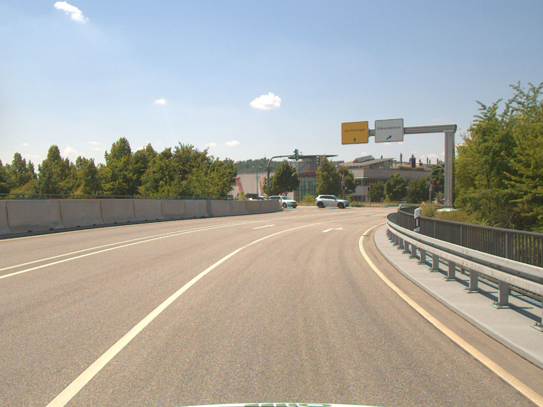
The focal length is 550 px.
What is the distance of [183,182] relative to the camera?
5637 centimetres

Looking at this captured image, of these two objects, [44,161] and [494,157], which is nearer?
[494,157]

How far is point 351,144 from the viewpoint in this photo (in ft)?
174

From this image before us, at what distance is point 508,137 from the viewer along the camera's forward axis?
122 ft

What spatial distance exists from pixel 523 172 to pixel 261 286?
28520 mm

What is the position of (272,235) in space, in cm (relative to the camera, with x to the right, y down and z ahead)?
(5, 130, 2315)

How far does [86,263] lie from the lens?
12546 millimetres

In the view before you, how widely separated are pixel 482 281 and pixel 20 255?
427 inches

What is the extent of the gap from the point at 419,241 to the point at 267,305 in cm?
637

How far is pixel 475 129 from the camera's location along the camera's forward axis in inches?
1553

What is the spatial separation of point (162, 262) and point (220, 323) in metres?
6.50

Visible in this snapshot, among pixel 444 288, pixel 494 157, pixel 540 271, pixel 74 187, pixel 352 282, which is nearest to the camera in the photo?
pixel 540 271

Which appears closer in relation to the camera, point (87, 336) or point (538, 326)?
point (87, 336)

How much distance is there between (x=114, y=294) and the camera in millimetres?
8791

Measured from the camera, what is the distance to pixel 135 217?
94.3ft

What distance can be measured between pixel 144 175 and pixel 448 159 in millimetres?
35450

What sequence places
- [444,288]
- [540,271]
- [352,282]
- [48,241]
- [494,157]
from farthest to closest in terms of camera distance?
[494,157], [48,241], [352,282], [444,288], [540,271]

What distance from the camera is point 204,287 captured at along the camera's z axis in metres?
9.76

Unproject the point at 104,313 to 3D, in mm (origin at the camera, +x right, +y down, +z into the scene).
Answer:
(-2233, 1408, 7293)

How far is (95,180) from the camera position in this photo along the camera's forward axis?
6723 cm

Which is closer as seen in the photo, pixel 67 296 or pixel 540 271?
pixel 540 271

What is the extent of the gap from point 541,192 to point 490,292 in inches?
1028

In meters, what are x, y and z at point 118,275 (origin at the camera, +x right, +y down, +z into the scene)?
(-3.04, 1.37, 10.86)
